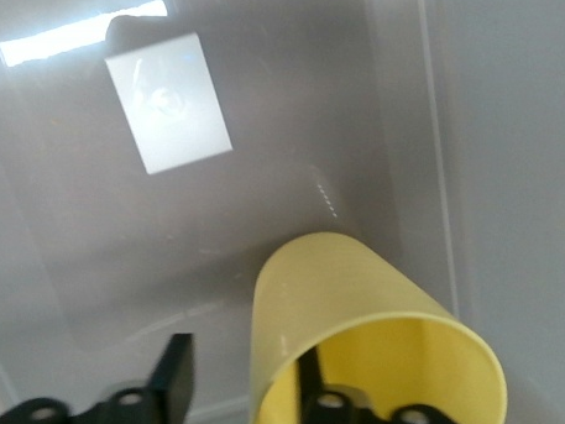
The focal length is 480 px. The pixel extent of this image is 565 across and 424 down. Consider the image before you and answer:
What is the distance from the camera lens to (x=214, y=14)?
17.4 cm

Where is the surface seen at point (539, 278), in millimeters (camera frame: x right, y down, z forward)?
(123, 32, 232)

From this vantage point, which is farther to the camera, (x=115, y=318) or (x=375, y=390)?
(x=115, y=318)

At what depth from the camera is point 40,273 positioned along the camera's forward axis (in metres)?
0.196

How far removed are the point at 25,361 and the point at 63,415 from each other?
0.384ft

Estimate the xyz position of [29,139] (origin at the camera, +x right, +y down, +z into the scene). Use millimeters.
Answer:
(-97, -28, 179)

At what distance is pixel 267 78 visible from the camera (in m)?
0.185

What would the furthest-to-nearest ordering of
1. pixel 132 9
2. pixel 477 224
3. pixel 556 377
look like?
pixel 556 377, pixel 477 224, pixel 132 9

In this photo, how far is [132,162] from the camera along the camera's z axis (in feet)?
0.615

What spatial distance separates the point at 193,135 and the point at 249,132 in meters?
0.022

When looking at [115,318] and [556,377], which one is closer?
[115,318]

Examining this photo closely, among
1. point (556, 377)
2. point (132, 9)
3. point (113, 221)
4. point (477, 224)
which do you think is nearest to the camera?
point (132, 9)

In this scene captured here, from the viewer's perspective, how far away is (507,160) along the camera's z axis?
0.688 ft

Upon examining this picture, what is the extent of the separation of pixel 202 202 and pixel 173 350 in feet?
0.223

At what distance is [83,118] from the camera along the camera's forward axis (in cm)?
17.9

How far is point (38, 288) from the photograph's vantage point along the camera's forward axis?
0.650 ft

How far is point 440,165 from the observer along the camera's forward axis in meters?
0.207

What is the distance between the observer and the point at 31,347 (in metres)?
0.206

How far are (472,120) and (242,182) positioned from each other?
3.94 inches

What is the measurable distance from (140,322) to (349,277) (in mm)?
106

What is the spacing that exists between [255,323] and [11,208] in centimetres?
10.7

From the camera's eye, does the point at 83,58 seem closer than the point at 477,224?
Yes

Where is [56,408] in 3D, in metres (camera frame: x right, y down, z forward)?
(-0.053, 0.046, 0.111)
